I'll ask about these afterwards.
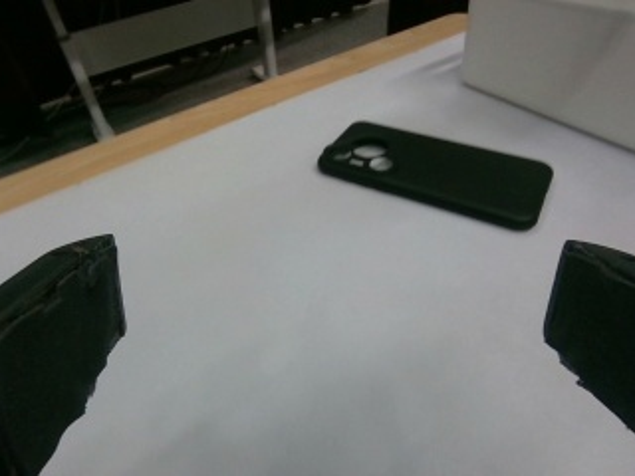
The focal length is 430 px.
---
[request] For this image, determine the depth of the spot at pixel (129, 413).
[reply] Approx. 0.209 m.
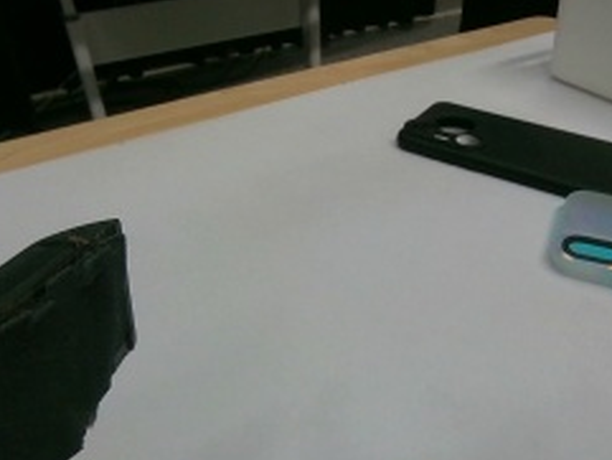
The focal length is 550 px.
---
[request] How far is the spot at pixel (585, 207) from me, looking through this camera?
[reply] Approx. 0.310 m.
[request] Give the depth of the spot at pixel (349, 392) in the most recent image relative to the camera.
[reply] Approx. 0.230 m.
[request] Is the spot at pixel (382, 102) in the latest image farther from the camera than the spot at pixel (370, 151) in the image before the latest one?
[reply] Yes.
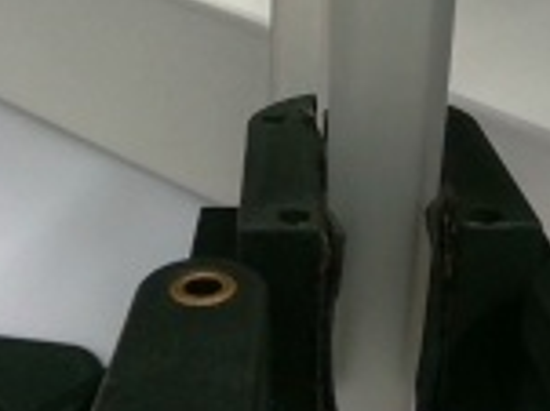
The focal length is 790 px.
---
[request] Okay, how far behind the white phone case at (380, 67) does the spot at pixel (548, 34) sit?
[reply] Approx. 0.197 m.
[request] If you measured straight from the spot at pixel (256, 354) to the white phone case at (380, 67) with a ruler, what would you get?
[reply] Approx. 0.027 m.
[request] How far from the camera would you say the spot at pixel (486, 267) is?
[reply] Approx. 0.079 m.
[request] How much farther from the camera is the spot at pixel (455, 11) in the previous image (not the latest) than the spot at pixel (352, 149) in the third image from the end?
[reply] 2.458 m.
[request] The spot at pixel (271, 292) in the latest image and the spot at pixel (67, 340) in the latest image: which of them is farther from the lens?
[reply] The spot at pixel (67, 340) in the latest image.
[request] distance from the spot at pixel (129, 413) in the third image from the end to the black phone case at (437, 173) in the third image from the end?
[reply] Approx. 0.255 m.
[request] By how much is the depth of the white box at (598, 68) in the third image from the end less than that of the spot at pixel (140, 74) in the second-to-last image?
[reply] 1.844 m.
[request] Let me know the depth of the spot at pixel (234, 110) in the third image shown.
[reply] Approx. 0.239 m.
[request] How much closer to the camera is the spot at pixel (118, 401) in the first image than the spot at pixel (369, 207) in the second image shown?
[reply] 0.125 m.
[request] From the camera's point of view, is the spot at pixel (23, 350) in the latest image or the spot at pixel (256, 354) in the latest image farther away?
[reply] The spot at pixel (23, 350) in the latest image.
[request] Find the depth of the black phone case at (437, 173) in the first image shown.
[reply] Approx. 0.325 m.
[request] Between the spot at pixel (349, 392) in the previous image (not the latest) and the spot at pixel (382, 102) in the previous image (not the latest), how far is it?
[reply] Approx. 0.293 m.
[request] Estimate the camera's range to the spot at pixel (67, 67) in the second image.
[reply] Approx. 1.811 m.
